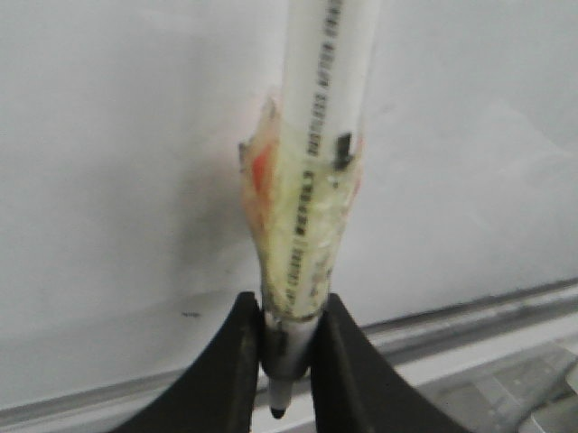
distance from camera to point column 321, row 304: 10.0 centimetres
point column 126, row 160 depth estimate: 9.4 centimetres
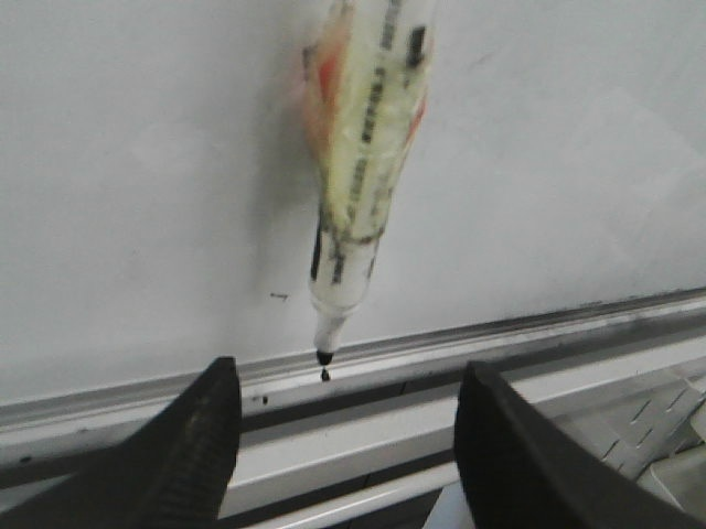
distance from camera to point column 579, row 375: 28.4 centimetres
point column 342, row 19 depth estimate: 11.0 centimetres
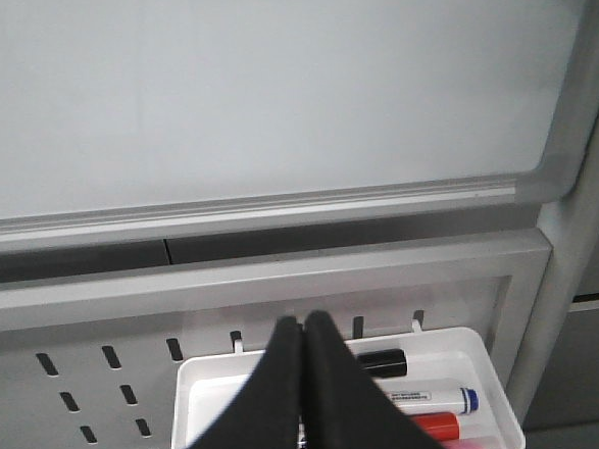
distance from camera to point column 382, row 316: 32.8 centimetres
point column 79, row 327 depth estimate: 30.3 centimetres
